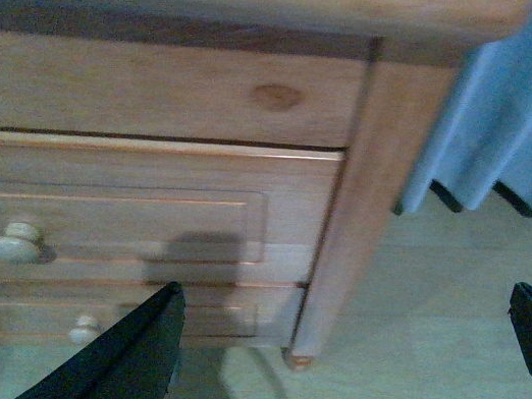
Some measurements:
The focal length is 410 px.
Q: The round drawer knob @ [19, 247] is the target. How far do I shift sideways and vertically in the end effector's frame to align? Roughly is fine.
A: 18 cm to the left, 7 cm down
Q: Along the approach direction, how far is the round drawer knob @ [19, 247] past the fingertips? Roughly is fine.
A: about 12 cm
